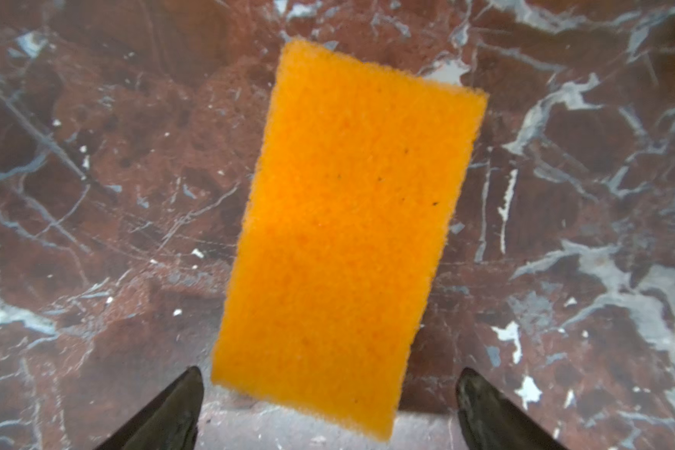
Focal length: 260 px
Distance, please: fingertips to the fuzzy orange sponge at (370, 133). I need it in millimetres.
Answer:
Estimated at 84 mm.
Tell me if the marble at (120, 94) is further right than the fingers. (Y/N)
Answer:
N.
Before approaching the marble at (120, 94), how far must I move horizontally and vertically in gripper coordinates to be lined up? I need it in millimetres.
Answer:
Shift 89 mm left and 87 mm up.
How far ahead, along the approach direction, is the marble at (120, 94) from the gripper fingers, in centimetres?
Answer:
5.9 cm from the fingertips.
